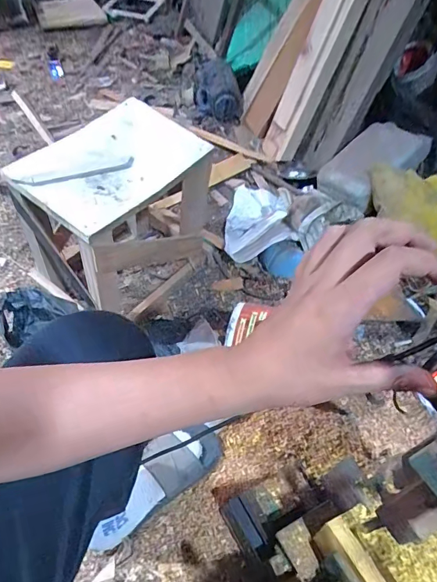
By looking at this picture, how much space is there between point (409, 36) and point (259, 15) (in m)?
0.999

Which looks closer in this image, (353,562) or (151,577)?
(353,562)

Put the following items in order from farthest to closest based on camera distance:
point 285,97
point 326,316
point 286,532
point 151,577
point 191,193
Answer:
point 285,97, point 191,193, point 151,577, point 286,532, point 326,316

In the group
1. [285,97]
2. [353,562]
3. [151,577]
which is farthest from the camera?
[285,97]

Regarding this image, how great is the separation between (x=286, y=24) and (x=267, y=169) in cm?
47.4

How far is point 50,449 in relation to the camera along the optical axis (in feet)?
0.898

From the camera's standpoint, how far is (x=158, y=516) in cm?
70.4

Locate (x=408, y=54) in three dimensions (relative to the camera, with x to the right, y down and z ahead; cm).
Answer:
(54.5, -66.1, 135.9)

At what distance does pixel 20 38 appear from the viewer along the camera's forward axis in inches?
78.59

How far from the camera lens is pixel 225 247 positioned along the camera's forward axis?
1203 millimetres

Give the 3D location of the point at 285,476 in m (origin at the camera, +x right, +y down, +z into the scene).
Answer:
(0.118, 0.333, 0.682)

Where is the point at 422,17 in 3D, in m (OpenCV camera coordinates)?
(0.550, -0.722, 1.296)

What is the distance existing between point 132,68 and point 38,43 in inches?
17.38

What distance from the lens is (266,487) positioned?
65.4 cm

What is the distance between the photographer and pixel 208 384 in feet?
0.934

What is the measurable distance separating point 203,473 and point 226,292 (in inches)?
21.46

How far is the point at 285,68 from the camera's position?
1635 millimetres

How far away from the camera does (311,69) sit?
1.451 m

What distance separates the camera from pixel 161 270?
43.65 inches

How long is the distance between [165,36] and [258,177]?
1.514 metres

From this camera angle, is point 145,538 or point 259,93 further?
point 259,93

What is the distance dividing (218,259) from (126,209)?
43.2 cm

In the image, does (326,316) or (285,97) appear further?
(285,97)
